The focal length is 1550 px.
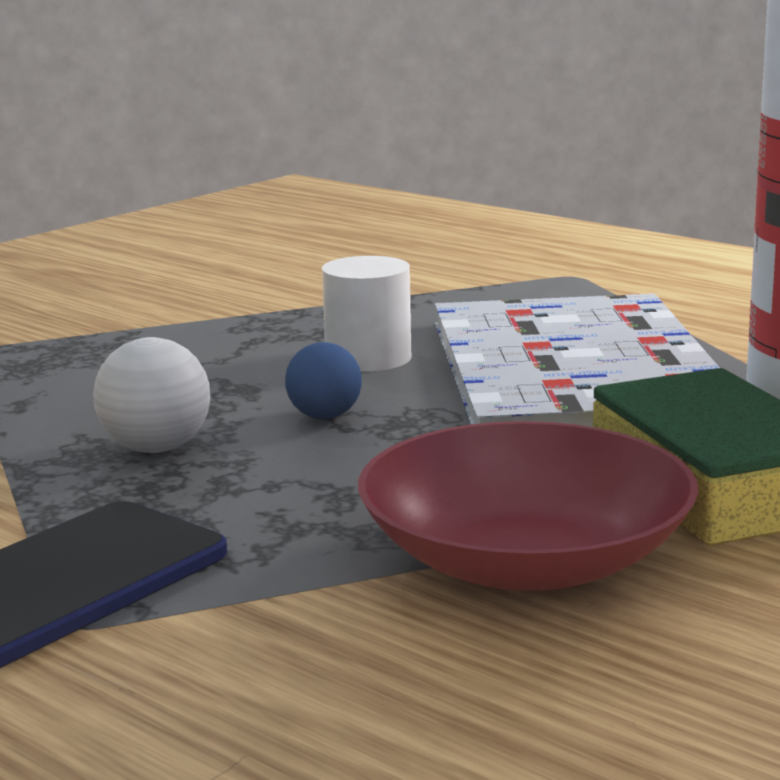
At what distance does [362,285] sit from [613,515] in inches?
9.95

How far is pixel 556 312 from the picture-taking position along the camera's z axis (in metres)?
0.93

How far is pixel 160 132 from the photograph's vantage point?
365.9 cm

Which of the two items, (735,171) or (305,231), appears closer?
(305,231)

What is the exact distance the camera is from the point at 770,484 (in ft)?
2.12

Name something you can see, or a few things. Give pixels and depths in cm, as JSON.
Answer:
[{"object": "ball", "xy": [323, 381], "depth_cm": 78.1}, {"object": "book", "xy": [559, 352], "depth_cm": 85.6}]

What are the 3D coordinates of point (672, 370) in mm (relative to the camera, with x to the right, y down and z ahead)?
(151, -11, 824)

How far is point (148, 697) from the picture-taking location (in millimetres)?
544

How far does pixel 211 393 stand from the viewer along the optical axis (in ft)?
2.78

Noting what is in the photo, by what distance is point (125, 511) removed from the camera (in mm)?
677

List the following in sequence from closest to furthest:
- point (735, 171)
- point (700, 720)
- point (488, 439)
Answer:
point (700, 720) < point (488, 439) < point (735, 171)

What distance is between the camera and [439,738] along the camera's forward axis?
1.690ft

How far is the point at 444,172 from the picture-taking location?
3826mm

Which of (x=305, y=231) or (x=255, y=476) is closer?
(x=255, y=476)

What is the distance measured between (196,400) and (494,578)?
0.711ft

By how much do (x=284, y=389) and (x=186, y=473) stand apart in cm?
12.5

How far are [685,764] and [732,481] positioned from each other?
0.563 ft

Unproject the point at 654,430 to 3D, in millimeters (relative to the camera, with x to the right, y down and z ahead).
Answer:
(116, 18, 677)
